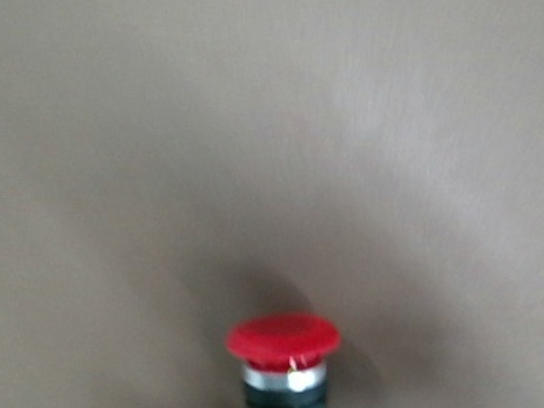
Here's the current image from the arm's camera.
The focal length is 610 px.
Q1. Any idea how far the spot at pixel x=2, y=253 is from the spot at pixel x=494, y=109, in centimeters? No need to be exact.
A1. About 19 cm.

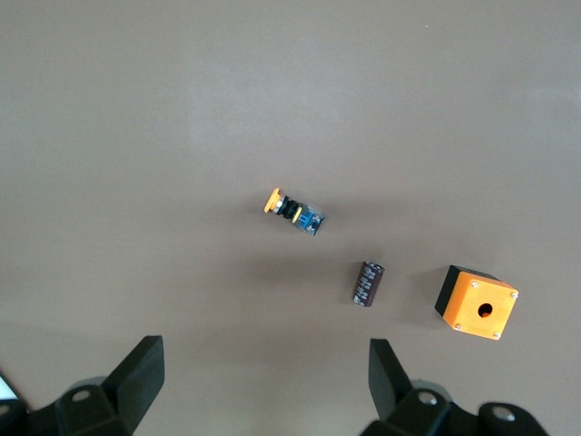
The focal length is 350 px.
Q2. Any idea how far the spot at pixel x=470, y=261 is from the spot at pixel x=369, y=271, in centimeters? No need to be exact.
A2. About 16 cm.

